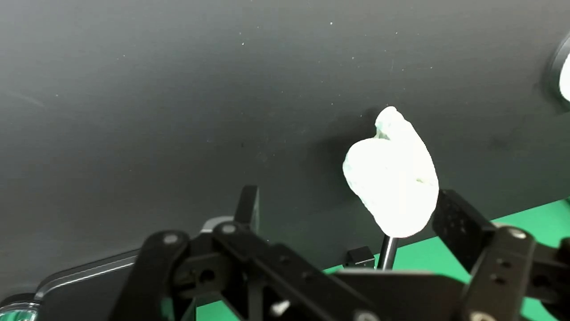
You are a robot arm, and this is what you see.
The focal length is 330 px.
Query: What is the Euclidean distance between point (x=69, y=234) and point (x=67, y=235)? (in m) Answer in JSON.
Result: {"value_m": 0.004}
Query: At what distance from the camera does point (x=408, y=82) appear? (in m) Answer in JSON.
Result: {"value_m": 0.510}
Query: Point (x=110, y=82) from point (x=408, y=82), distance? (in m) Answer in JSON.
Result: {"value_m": 0.423}
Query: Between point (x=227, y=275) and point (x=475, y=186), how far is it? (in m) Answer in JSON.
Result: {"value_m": 0.700}
